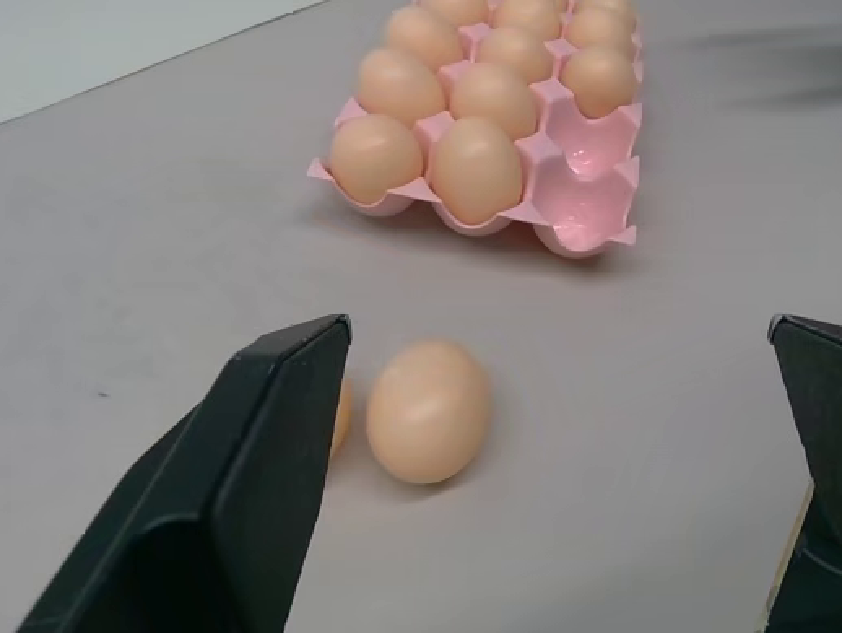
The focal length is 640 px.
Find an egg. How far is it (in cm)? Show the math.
Position in the image: (429, 409)
Edge pixels: (423, 484), (435, 341)
Apparent span = √((435 - 423)² + (484 - 341)²) = 144 px
True span ≈ 4.2 cm
Depth = focal length × true span / apparent span = 640 × 4.2 / 144 = 18.7 cm
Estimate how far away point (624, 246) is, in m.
0.280
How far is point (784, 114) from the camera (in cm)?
37.6
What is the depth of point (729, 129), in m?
0.361
